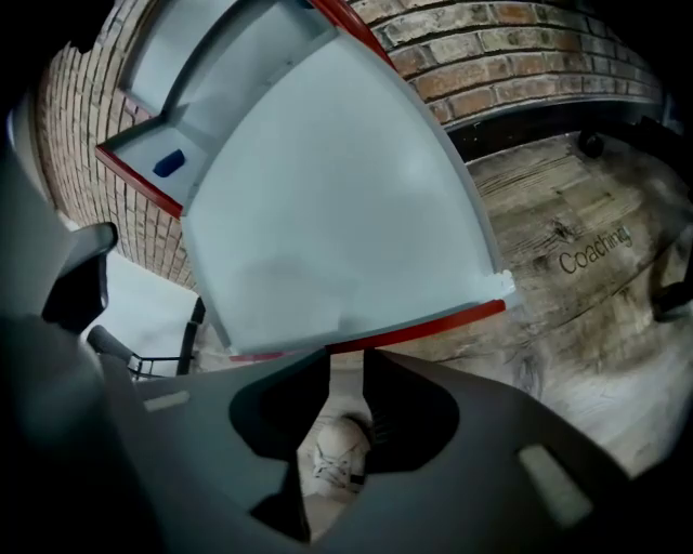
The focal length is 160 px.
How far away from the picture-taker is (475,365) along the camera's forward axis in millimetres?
174

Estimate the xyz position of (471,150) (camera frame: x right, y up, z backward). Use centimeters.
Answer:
(29.6, 29.2, -28.0)

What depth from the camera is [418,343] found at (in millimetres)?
231

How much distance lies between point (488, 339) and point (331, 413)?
302 mm

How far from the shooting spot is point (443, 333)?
21.8 cm

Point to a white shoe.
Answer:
[336, 454]

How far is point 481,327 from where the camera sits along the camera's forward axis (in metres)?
0.19

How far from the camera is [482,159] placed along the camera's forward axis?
28.7 centimetres

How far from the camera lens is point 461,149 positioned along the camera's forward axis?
11.13 inches

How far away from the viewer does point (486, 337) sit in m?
0.18

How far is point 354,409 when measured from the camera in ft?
0.79

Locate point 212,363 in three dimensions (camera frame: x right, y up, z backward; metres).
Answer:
(-0.646, -0.434, -0.587)
